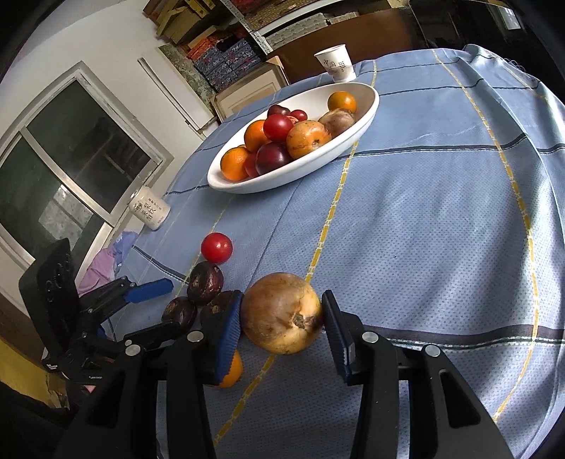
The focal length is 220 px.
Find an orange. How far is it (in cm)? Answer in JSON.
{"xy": [340, 99], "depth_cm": 21.5}
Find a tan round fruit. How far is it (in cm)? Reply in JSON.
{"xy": [281, 317], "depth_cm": 9.8}
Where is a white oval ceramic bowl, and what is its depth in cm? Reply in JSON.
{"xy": [313, 101], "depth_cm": 31.4}
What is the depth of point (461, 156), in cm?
13.1
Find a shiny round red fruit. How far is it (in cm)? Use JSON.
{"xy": [216, 247], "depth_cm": 20.0}
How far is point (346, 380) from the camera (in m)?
0.065
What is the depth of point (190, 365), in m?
0.061
